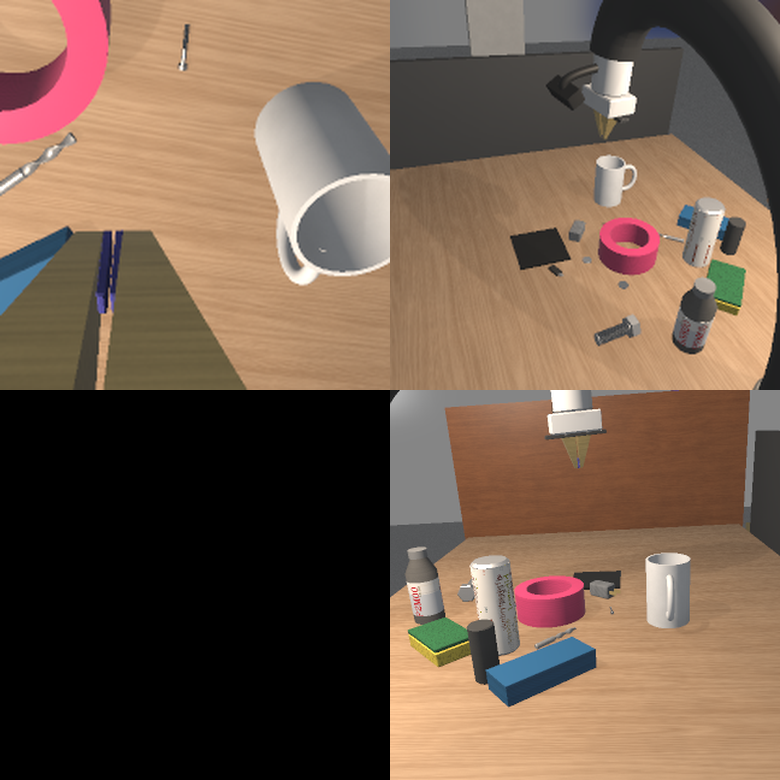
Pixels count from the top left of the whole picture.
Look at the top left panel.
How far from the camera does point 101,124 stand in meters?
0.351

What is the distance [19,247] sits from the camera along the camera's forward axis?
405 millimetres

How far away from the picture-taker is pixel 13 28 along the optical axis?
310mm

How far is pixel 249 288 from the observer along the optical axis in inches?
17.75

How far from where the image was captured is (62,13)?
0.260 metres
